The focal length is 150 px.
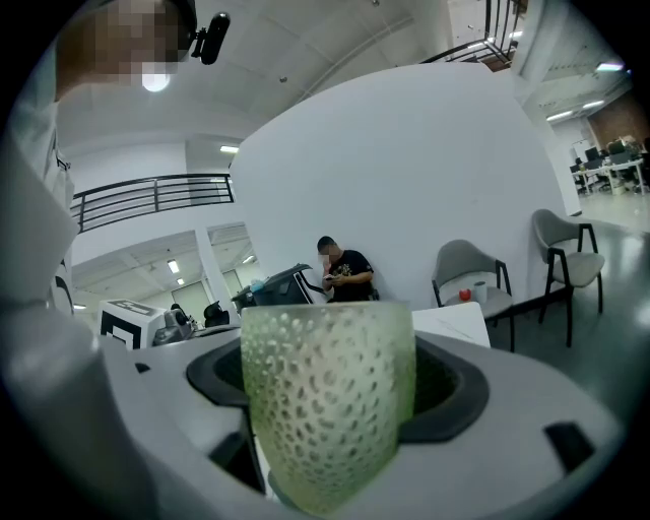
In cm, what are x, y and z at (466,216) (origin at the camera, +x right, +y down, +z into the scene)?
(101.4, -30.1, 88.3)

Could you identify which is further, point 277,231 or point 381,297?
point 277,231

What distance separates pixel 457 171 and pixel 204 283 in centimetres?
849.4

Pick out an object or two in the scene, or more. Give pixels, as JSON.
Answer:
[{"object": "cup", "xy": [327, 400]}]

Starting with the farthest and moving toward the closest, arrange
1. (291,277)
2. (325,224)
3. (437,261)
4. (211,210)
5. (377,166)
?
(211,210) > (325,224) > (291,277) > (377,166) > (437,261)

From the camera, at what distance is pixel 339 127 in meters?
1.23

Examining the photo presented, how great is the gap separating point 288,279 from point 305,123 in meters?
1.75

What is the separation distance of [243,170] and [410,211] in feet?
9.14

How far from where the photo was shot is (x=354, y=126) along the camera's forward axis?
1151 mm

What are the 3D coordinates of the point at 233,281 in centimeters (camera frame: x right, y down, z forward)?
(-441.6, 111.5, 641.0)

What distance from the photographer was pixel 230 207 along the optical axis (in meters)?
2.60

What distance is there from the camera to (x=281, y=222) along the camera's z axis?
6.684 feet

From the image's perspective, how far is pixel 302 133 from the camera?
1.48m

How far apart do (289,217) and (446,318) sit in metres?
1.89

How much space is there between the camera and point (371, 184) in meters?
1.24

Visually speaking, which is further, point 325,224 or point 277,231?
point 277,231

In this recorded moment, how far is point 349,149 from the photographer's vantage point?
1251mm

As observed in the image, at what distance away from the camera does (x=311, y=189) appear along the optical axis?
1617mm
